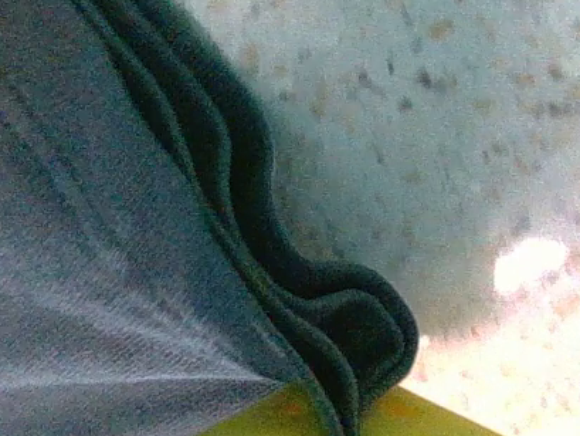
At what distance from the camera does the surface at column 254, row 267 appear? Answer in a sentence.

The depth of the surface at column 254, row 267 is 9.0 centimetres.

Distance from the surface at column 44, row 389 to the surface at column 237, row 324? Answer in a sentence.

In the real scene, the surface at column 237, row 324 and the surface at column 44, row 389 are separated by 5.0 centimetres, point to point.

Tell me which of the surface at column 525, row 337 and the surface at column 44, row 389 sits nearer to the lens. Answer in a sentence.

Of the surface at column 44, row 389 and the surface at column 525, row 337, the one nearer the lens is the surface at column 525, row 337.

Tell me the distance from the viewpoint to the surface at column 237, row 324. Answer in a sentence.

The range from the camera to the surface at column 237, row 324 is 9.0 centimetres.

